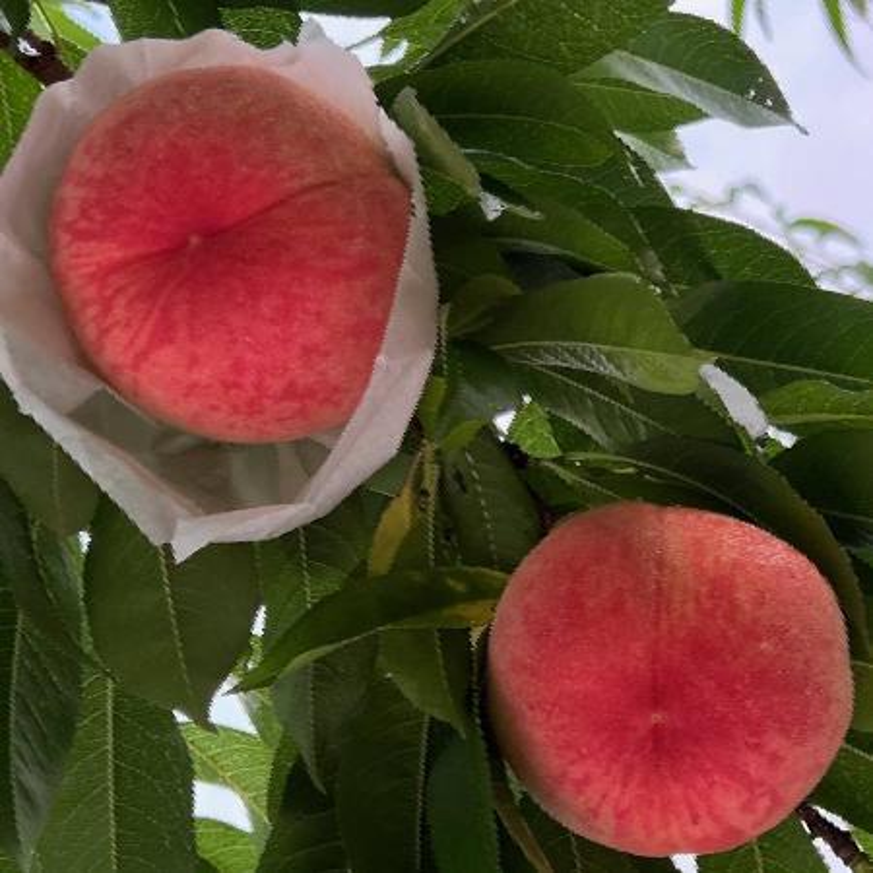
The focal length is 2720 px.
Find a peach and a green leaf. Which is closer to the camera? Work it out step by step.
Peach: at (229, 253), depth ≈ 58.1 cm
Green leaf: at (290, 600), depth ≈ 66.7 cm
Compare the depths: 58.1 < 66.7
Closer to the camera: peach
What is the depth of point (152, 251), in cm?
58.9
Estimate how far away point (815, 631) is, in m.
0.583
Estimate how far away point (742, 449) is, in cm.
63.1
